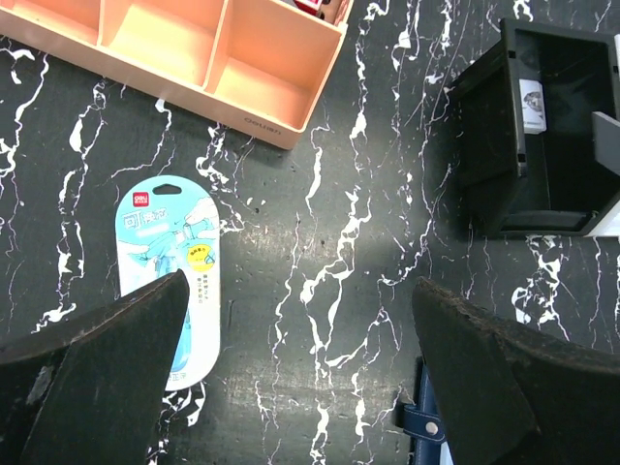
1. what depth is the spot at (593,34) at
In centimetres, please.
Maybe 34 centimetres.
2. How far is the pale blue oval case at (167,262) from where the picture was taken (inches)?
12 inches, roughly.
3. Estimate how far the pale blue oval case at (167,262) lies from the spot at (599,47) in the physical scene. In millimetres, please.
I'd say 427 millimetres.
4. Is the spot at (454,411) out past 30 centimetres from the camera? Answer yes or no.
No
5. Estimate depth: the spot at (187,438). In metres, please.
Estimated at 0.29 metres.
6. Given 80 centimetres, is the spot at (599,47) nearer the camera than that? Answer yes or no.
Yes
